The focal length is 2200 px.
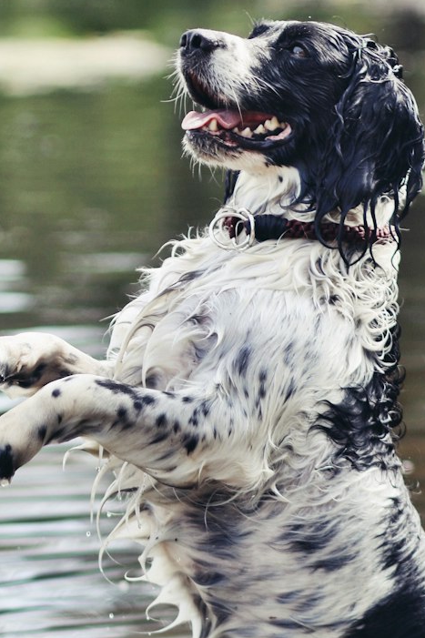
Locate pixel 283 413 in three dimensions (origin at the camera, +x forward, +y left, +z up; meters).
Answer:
(5.15, -0.17, -0.22)

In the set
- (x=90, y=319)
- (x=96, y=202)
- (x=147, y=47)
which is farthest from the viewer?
(x=147, y=47)

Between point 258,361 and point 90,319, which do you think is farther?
point 90,319

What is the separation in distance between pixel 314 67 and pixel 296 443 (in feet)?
2.98

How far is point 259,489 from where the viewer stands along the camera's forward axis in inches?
205

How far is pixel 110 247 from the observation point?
11426 millimetres

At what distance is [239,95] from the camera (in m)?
5.29

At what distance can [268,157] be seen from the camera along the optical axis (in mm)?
5330

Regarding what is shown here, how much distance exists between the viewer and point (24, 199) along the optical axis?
12925mm

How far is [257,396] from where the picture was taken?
5.08m

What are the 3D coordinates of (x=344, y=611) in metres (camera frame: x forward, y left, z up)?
(5.23, -0.31, -0.70)

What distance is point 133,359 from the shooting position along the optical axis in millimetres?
5352

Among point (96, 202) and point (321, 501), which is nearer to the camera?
point (321, 501)

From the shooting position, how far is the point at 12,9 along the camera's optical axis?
23002mm

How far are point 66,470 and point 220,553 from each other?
283 cm

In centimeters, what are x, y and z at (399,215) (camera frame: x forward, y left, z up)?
(541, -46, 25)

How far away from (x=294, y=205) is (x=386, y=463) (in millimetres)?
664

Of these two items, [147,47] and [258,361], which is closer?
[258,361]

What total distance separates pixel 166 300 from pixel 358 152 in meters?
0.58

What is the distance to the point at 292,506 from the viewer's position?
5218mm

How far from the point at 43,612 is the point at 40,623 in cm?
7

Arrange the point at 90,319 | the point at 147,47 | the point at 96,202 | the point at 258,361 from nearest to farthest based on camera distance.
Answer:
the point at 258,361 < the point at 90,319 < the point at 96,202 < the point at 147,47

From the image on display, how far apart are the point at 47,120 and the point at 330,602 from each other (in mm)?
11018
